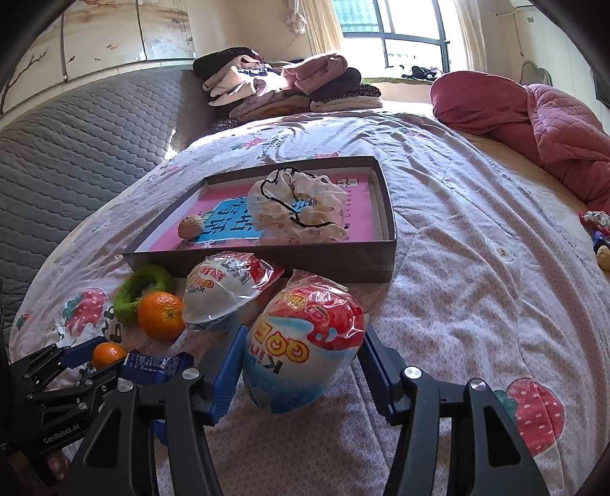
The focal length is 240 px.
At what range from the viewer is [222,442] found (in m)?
0.10

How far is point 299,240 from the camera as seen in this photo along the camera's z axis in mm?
170

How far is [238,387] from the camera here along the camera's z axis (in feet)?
0.42

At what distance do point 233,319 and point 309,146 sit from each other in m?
0.47

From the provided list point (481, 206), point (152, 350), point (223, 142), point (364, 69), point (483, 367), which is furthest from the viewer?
point (364, 69)

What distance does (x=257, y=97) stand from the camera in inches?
40.77

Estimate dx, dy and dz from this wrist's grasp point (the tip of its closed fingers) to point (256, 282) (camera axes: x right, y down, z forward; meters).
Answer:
(-0.030, -0.027, 0.014)

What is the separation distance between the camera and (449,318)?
0.14 m

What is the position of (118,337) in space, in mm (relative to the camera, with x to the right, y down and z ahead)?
(-178, 68, 168)

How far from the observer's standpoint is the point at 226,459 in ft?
0.31

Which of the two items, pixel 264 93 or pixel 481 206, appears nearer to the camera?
pixel 481 206

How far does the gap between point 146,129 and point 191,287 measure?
108.6cm

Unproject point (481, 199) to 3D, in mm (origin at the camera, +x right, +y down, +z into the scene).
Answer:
(239, -91, 236)

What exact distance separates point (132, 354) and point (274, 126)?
82.4cm

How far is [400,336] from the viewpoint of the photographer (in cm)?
13.4

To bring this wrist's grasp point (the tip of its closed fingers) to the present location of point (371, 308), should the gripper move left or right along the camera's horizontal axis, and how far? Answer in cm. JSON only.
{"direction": "right", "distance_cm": 4.7}

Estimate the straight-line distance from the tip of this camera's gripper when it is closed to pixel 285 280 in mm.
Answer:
64

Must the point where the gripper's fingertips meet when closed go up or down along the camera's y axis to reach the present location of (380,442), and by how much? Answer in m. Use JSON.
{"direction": "down", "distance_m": 0.053}

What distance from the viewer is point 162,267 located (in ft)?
0.69

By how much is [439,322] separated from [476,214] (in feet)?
0.53

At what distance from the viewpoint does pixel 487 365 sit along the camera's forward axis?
100mm

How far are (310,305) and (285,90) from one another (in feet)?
4.51

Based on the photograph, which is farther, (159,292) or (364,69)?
(364,69)

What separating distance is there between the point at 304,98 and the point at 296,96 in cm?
4.8

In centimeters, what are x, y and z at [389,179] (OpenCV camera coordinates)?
(12.6, -12.6, 30.6)

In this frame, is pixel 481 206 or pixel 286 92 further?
pixel 286 92

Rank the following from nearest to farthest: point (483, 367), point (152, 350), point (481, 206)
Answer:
point (483, 367) < point (152, 350) < point (481, 206)
